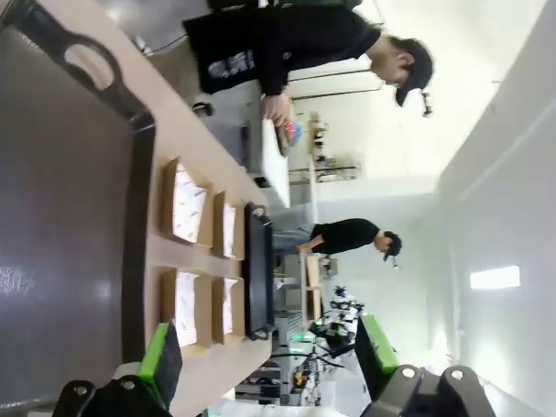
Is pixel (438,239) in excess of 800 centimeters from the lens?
no
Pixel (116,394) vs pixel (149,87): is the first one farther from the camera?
no
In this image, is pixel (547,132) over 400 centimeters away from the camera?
no
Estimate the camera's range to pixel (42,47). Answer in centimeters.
25.3
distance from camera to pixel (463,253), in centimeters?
391.5
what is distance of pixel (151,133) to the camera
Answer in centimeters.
43.5
